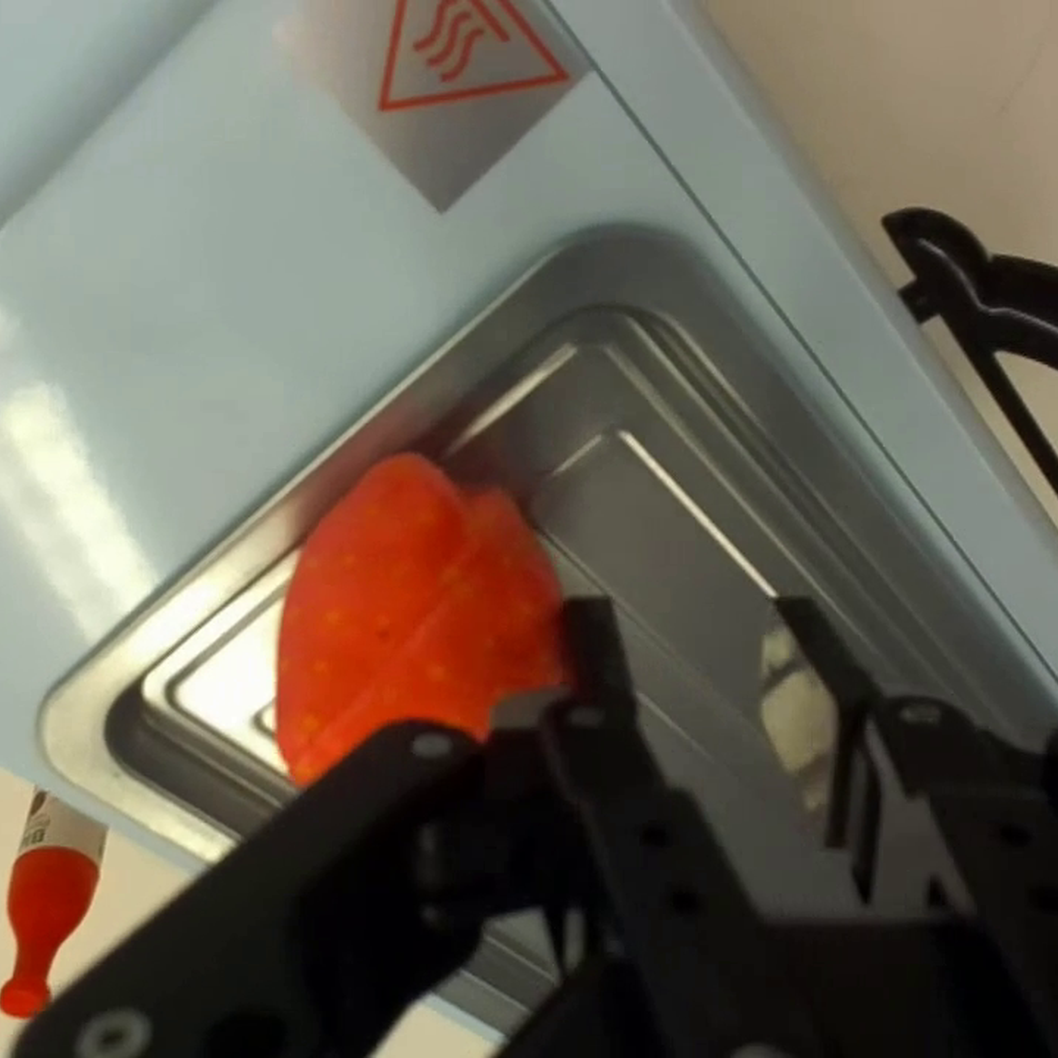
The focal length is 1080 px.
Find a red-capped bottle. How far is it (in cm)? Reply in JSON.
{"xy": [50, 898], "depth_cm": 41.5}
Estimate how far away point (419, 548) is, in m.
0.16
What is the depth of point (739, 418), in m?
0.19
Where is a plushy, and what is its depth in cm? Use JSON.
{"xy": [410, 603], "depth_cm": 16.0}
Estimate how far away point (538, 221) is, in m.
0.17
